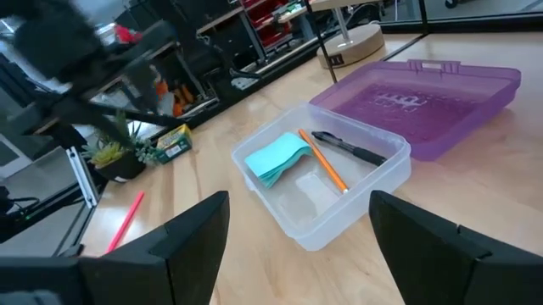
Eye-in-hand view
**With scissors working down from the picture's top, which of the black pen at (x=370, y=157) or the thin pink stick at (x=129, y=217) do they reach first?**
the black pen

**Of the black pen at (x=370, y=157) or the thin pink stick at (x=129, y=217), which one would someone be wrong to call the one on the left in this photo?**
the black pen

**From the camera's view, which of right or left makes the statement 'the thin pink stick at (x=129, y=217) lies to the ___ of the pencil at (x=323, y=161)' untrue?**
right

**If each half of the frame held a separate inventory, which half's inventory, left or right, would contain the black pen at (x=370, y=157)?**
right

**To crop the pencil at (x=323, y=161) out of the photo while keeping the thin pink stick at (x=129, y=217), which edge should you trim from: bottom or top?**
top

